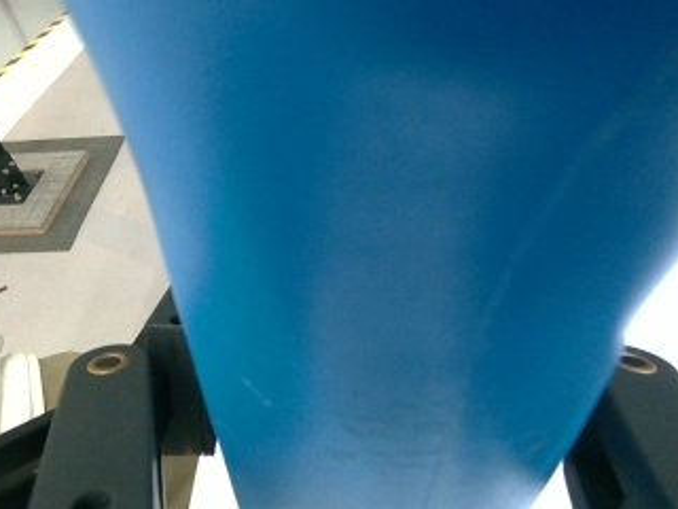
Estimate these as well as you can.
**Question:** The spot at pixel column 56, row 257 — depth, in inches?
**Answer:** 52.7 in from the camera.

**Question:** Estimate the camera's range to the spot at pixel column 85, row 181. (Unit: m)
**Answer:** 1.623 m or so.

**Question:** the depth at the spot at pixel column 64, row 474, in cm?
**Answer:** Approximately 5.2 cm.

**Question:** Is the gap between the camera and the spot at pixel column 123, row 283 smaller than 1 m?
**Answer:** nope

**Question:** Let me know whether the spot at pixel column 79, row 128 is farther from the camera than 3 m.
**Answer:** nope

